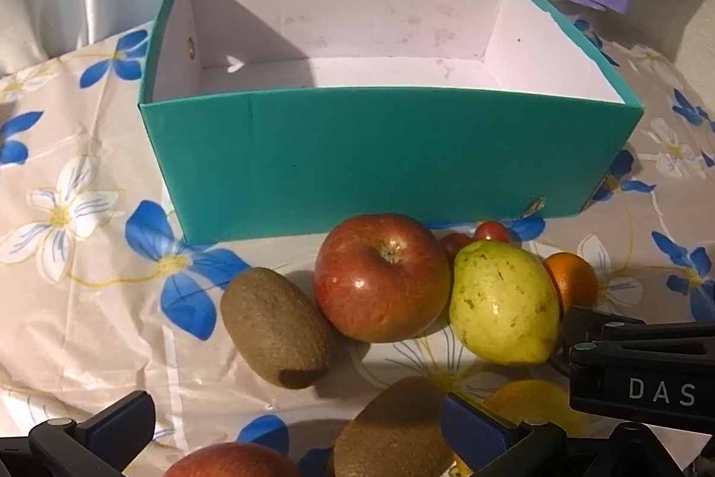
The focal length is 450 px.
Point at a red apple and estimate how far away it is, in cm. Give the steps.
Location: (382, 271)
Edges: (313, 278), (450, 278)
Span in pixels = 450 - 313 = 137 px
Physical span ≈ 6.6 cm
Distance = focal length * physical span / span in pixels = 450 * 6.6 / 137 = 21.7 cm
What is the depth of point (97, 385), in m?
0.227
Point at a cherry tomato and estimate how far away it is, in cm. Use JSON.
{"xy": [498, 227], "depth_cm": 24.8}
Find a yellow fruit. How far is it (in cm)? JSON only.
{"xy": [504, 303], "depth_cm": 19.2}
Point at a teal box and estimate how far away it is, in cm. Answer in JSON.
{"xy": [316, 90], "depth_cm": 18.0}
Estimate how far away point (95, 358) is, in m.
0.235
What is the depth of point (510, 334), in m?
0.192
